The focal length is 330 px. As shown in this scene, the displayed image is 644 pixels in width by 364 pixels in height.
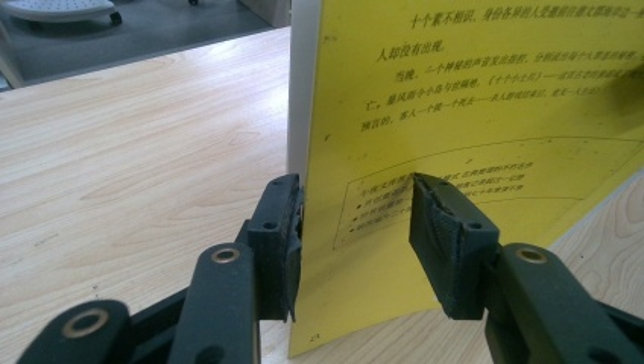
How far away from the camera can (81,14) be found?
1.471 meters

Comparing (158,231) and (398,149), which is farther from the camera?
(158,231)

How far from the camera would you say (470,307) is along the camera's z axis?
7.5 centimetres

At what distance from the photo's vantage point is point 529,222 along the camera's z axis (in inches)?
6.72

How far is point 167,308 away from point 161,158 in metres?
0.259

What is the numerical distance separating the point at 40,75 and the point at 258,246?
5.616 ft

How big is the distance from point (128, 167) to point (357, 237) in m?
0.243

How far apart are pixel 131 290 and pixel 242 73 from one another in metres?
0.270

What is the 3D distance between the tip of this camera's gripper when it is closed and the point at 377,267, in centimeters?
5.7

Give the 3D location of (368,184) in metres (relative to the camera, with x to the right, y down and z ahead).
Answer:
(0.013, 0.001, 0.095)

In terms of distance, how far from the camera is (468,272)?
0.236 feet

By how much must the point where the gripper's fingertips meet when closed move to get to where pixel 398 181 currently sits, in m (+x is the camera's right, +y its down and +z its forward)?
(0.013, -0.008, -0.014)

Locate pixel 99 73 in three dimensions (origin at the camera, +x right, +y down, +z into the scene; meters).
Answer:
(-0.250, -0.122, 0.366)

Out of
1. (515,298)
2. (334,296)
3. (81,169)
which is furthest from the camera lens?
(81,169)

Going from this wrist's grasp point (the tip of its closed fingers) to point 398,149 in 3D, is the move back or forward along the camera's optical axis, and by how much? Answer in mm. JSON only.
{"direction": "back", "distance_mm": 24}

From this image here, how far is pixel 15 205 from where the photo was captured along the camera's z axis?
24.6 cm

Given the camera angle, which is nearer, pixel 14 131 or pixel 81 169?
pixel 81 169

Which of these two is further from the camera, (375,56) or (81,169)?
(81,169)

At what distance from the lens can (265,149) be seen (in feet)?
1.019

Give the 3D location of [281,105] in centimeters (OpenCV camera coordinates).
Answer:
(-4.4, -8.3, 35.8)

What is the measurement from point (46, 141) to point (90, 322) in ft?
1.055

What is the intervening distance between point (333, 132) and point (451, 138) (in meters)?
0.038

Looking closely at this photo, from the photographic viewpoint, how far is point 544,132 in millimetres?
123

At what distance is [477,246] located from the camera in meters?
0.070

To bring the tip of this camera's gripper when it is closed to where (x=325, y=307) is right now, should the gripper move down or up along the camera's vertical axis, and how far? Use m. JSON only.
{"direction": "down", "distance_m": 0.055}

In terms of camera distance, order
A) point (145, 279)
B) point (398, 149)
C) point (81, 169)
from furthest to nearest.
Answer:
point (81, 169) → point (145, 279) → point (398, 149)

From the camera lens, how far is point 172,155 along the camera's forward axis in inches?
11.59
